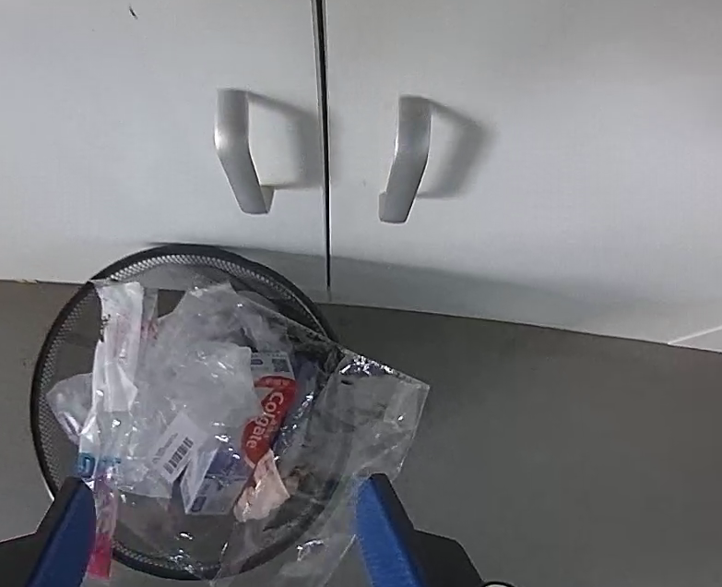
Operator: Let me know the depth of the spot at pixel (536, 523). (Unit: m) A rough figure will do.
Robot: 0.63 m
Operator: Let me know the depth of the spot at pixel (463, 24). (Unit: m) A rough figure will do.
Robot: 0.17 m
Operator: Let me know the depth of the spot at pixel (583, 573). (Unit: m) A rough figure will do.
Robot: 0.62 m
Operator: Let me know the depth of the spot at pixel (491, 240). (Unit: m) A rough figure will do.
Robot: 0.37 m
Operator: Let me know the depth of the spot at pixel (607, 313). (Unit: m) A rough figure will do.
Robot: 0.55 m
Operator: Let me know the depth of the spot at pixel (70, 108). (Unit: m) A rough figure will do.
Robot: 0.22 m
